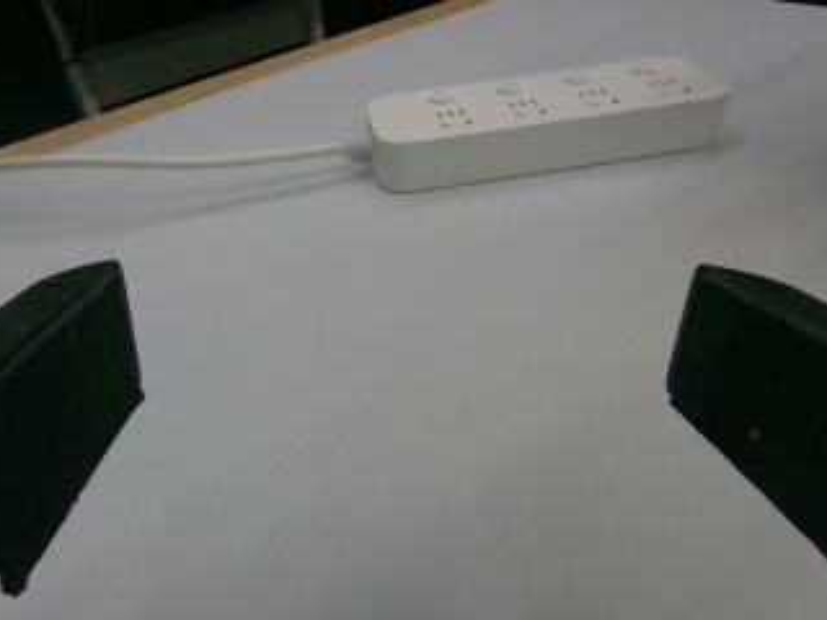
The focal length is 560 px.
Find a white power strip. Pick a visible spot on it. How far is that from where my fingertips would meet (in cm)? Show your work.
Where the fingertips would meet: at (412, 320), depth ≈ 11.2 cm
White power strip: at (577, 117), depth ≈ 30.2 cm
Ahead = object depth − fingertip depth = 30.2 − 11.2 = 19.0 cm
Right of the fingertips ≈ 10.7 cm
Down from the fingertips ≈ -10.6 cm
Straight-line distance = √(ahead² + right² + down²) = √(19.0² + 10.7² + (-10.6)²) = 24.2 cm
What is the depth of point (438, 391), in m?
0.211
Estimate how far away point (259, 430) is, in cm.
20.7
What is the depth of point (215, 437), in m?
0.206
